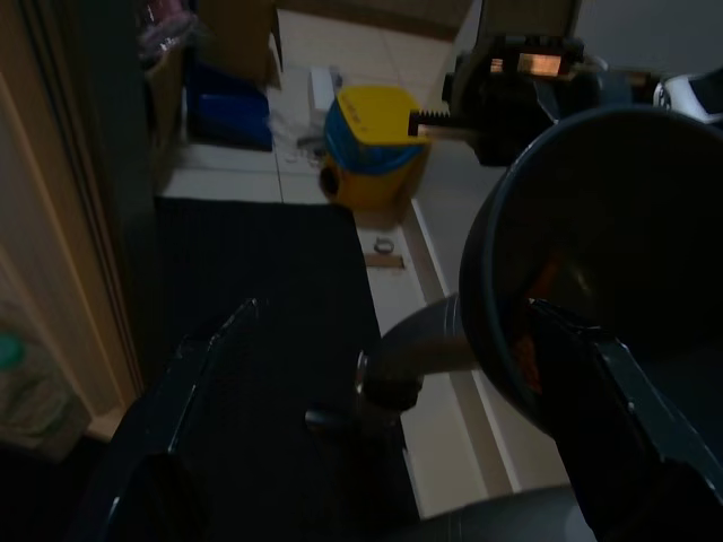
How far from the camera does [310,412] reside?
36.96 inches

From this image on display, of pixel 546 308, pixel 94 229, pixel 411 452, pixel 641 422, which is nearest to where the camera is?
pixel 641 422

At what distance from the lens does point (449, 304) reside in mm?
590

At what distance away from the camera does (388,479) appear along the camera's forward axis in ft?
3.016

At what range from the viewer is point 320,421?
36.92 inches

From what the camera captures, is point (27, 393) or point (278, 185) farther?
point (278, 185)

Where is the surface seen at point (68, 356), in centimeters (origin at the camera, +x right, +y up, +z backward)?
(-29.0, -9.2, -45.6)

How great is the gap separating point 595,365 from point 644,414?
12 mm

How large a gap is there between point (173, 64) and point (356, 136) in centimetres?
43.9

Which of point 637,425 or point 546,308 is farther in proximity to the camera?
point 546,308

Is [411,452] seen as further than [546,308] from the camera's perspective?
Yes

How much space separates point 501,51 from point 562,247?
0.328ft

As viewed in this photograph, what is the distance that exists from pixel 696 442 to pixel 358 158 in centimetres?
114.2

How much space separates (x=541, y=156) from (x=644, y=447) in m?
0.075

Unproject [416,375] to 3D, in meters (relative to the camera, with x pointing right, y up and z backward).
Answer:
(0.081, -0.160, -0.665)

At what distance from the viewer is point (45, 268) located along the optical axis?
34.6 centimetres

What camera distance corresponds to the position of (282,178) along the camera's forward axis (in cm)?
130.0

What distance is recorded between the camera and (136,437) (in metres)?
0.069

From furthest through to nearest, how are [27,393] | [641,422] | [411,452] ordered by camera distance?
[411,452] → [27,393] → [641,422]

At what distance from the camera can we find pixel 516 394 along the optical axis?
0.390 feet

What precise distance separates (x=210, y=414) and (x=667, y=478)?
0.072 meters

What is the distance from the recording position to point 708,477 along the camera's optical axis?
0.062 meters

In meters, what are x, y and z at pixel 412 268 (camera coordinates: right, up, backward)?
(0.147, -0.010, -1.285)
